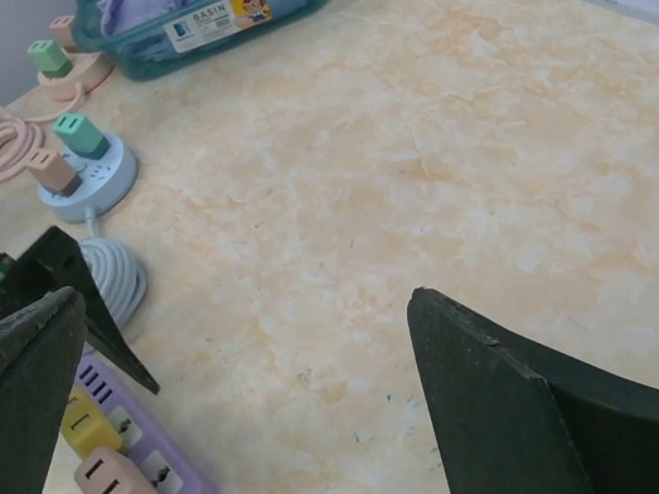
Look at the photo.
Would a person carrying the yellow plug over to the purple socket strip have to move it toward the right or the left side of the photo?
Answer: right
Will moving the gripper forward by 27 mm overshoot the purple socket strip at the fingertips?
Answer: yes
